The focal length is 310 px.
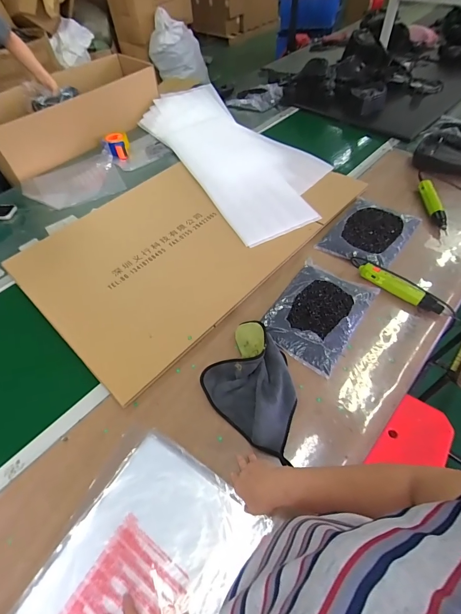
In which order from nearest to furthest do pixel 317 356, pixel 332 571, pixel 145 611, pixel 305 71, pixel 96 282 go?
pixel 332 571, pixel 145 611, pixel 317 356, pixel 96 282, pixel 305 71

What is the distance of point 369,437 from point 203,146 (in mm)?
1155

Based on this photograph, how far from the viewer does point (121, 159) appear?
1.329 metres

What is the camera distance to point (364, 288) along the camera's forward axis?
0.816 metres

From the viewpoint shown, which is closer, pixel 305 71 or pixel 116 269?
pixel 116 269

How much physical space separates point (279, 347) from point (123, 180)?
95.0cm

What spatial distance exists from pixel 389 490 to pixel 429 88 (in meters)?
1.655

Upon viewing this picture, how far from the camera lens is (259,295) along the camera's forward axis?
2.799 ft

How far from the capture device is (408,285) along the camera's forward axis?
30.98 inches

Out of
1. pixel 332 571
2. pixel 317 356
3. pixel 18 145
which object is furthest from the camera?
pixel 18 145

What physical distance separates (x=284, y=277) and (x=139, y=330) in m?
0.426

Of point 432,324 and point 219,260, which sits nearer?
point 432,324

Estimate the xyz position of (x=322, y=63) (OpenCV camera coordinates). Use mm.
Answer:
(389, -1034, 1308)

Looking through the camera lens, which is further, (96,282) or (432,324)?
(96,282)

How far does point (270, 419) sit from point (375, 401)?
0.785 feet

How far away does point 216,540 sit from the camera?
1.810 feet

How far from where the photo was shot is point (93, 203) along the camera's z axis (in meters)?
1.159

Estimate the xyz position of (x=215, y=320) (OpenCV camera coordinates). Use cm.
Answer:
(-4.0, 3.7, 81.7)

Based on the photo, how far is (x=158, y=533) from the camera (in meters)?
0.563

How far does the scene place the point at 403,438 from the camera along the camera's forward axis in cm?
84.8

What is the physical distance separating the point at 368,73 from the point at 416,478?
1.614m

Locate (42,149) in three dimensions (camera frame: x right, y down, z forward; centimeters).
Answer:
(-77.1, -64.6, 126.7)

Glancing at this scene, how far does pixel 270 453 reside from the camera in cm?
63.0
